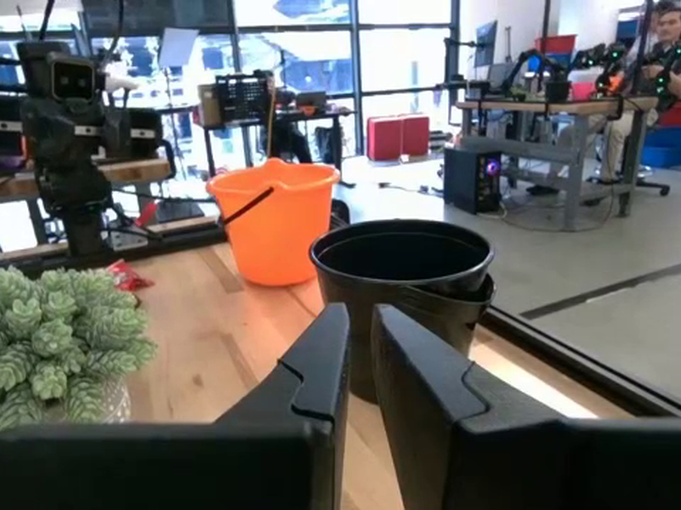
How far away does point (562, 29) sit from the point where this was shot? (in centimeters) Around 312.9 centimeters.
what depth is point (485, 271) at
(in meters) Around 0.339 meters.
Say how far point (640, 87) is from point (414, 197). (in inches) Around 55.7 inches.
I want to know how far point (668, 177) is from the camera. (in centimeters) Around 407.3 centimeters.
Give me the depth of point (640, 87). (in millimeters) Around 2300 millimeters.
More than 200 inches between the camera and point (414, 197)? No.
